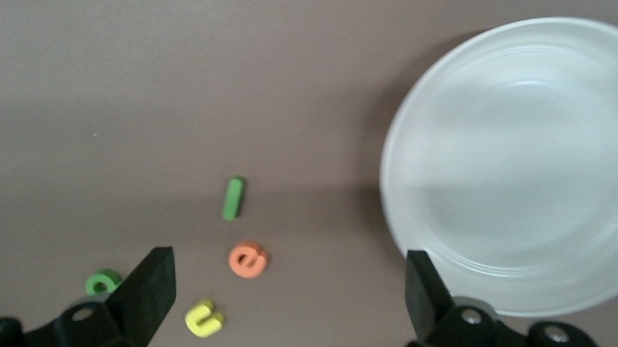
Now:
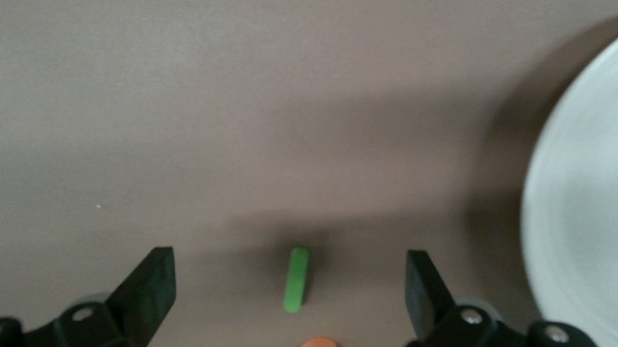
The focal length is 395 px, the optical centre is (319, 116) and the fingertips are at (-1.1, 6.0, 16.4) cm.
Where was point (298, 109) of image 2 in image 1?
[243, 78]
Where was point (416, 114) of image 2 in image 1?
[324, 92]
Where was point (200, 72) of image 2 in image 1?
[174, 44]
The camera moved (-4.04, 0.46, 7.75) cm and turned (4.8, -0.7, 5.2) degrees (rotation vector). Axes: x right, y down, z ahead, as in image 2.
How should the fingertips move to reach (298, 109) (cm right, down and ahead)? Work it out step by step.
Same point in image 1: (243, 78)
Lens distortion: small
Corrected for the turn = (243, 78) rotated by (-4.8, 0.7, -5.2) degrees = (247, 118)
Shift in x = 247 − 298 = -51 px
Pixels from centre = 247 − 319 = -72 px
Depth = (focal length × move right − pixels from centre × move ahead) ÷ shift = (395 × (-4.04) − (-72) × 7.75) ÷ (-51) = (-1595.8 − (-558)) ÷ (-51) = -1037.8 ÷ (-51) = 20.3 cm
Right of the camera = (x − centre x) × depth ÷ focal length = (298 − 319) × 20.3 ÷ 395 = -1.1 cm
Down from the camera = (y − centre y) × depth ÷ focal length = (109 − 116) × 20.3 ÷ 395 = -0.4 cm
From the fingertips = (right, down, depth) − fingertips = (-1.1, -0.4, 20.3) − (-1.1, 6.0, 16.4) = (0.0, -6.4, 3.9) cm
Would closing now pinch that exact spot? no
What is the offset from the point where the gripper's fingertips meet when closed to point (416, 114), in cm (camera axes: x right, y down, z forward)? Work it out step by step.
Same point in image 1: (324, 92)
Lens distortion: small
Corrected for the turn = (324, 92) rotated by (-4.8, 0.7, -5.2) degrees = (328, 125)
Shift in x = 328 − 416 = -88 px
Pixels from centre = 328 − 319 = 9 px
Depth = (focal length × move right − pixels from centre × move ahead) ÷ shift = (395 × (-4.04) − 9 × 7.75) ÷ (-88) = (-1595.8 − 69.75) ÷ (-88) = -1665.55 ÷ (-88) = 18.9 cm
Right of the camera = (x − centre x) × depth ÷ focal length = (416 − 319) × 18.9 ÷ 395 = 4.6 cm
Down from the camera = (y − centre y) × depth ÷ focal length = (114 − 116) × 18.9 ÷ 395 = -0.1 cm
From the fingertips = (right, down, depth) − fingertips = (4.6, -0.1, 18.9) − (-1.1, 6.0, 16.4) = (5.7, -6.1, 2.5) cm
Would closing now pinch that exact spot? no
